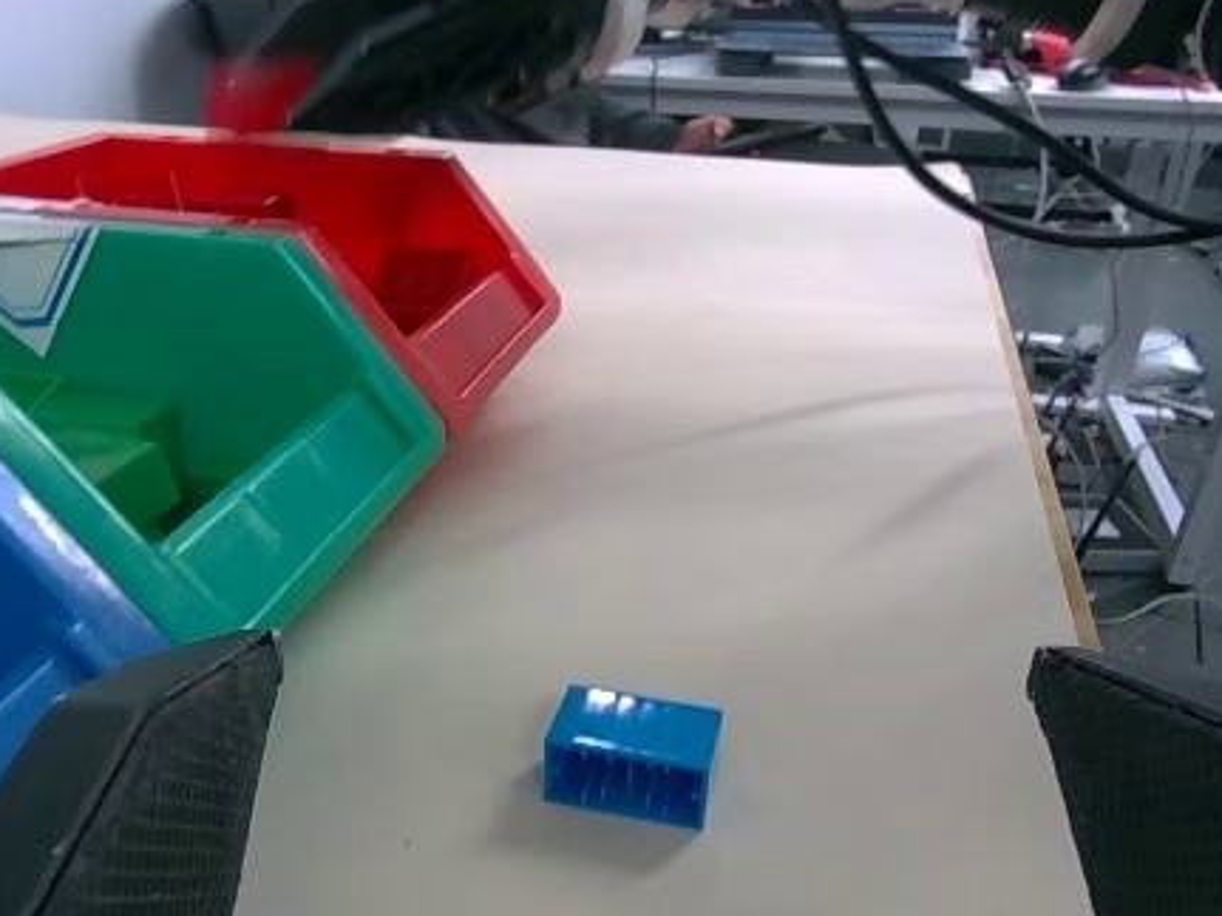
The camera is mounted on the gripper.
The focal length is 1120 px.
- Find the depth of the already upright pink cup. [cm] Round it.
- I'd need a view that shows the already upright pink cup, and this one doesn't.
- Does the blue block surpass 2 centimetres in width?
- Yep
